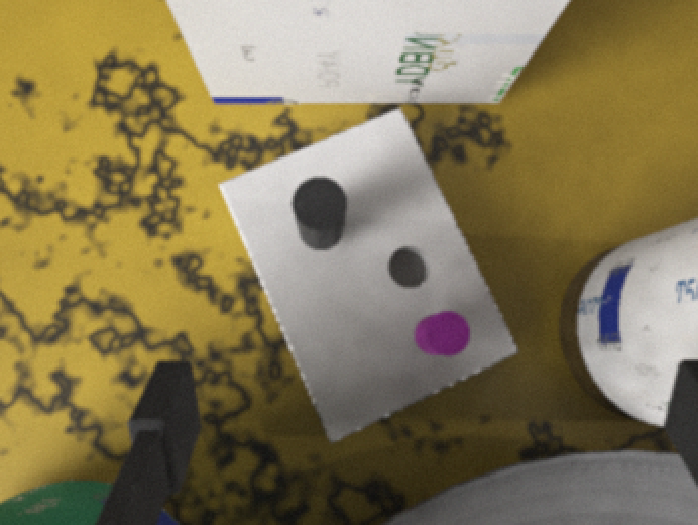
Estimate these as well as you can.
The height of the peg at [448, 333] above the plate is 22 millimeters.
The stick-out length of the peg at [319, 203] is 32 millimeters.
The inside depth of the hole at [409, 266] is 8 millimeters.
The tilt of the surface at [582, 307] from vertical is 1°.
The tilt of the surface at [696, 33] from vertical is 90°.
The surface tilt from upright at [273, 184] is 90°.
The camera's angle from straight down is 8°.
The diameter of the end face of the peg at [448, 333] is 11 millimeters.
